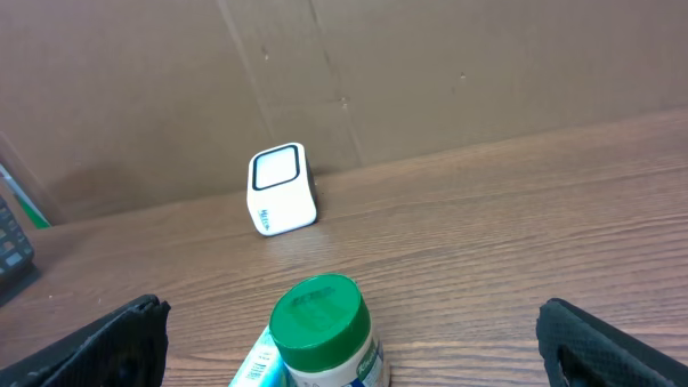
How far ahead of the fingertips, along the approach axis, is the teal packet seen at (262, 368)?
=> ~4.4 inches
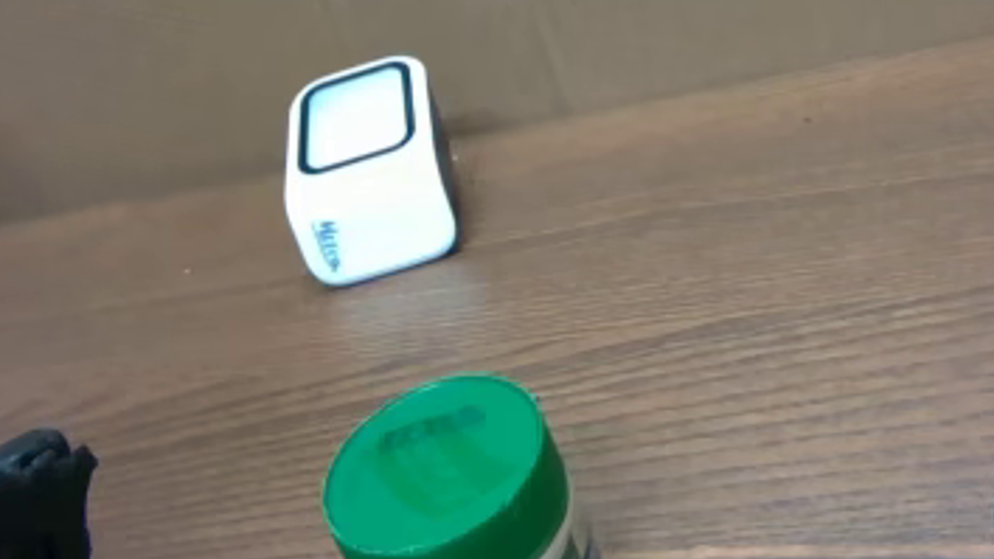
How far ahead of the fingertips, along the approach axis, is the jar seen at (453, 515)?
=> ~4.0 inches
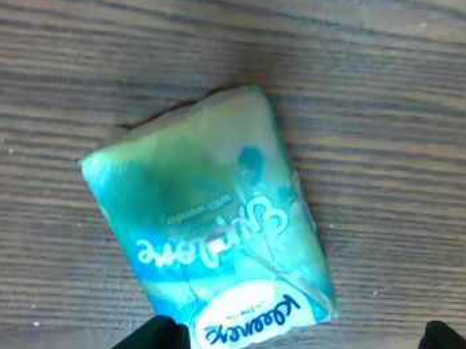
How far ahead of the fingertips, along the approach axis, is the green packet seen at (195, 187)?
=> ~1.3 inches
